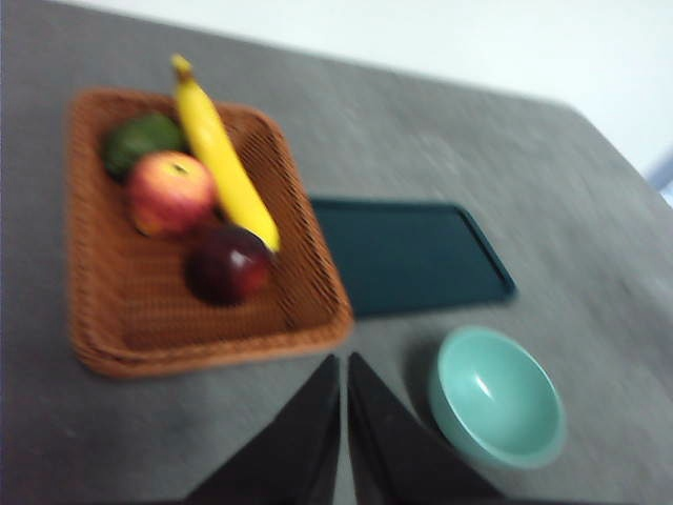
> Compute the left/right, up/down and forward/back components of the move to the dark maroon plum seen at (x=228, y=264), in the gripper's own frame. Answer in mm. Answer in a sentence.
Shift 89 mm to the left, 64 mm down and 232 mm forward.
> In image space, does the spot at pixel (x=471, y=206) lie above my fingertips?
Yep.
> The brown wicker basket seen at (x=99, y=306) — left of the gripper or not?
yep
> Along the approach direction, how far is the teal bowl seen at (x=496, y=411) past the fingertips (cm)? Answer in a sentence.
Counting only the direction the gripper points, the teal bowl seen at (x=496, y=411) is ahead of the jaw tips by 26.9 cm.
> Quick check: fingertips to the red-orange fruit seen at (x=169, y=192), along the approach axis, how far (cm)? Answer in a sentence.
The axial distance from the jaws to the red-orange fruit seen at (x=169, y=192) is 26.5 cm.
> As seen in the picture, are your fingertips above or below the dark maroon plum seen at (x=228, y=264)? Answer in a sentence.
The fingertips appear below the dark maroon plum seen at (x=228, y=264) in the picture.
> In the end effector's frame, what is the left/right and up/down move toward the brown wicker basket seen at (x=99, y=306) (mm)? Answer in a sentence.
It's 163 mm to the left and 73 mm down in the gripper's frame.
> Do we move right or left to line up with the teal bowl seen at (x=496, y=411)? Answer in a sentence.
With respect to the fingers, the teal bowl seen at (x=496, y=411) is located on the right.
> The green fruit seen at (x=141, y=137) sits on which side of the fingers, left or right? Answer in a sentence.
With respect to the fingers, the green fruit seen at (x=141, y=137) is located on the left.
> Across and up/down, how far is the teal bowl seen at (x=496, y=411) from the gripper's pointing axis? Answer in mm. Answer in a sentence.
The gripper should go 144 mm to the right and 229 mm down.
